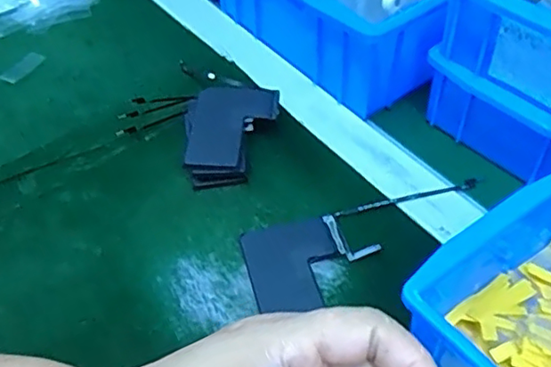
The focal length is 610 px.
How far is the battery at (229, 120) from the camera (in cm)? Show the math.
Edge pixels: (185, 115), (278, 115)
Physical size ≈ 6.4 cm
Size in pixels = 278 − 185 = 93 px
Distance = focal length × physical size ÷ size in pixels = 610 × 6.4 ÷ 93 = 42.0 cm
